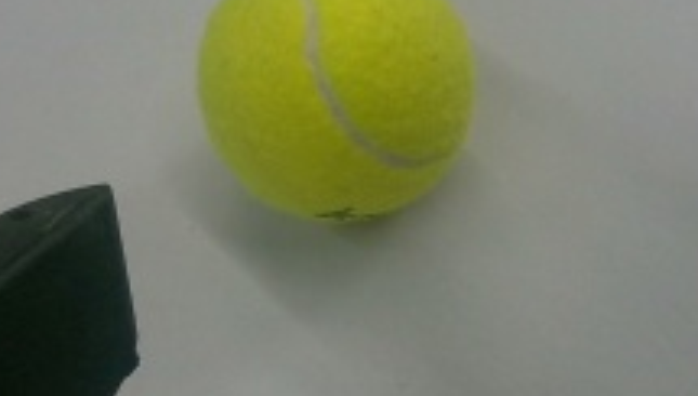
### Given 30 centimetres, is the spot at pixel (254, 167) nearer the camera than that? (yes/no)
yes

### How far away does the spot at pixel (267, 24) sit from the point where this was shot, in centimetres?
15.2 centimetres

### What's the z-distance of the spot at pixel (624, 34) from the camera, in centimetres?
22.2 centimetres

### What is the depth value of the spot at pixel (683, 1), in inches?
8.9 inches

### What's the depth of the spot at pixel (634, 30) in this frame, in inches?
8.7 inches

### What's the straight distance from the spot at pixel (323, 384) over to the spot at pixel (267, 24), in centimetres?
8.4 centimetres

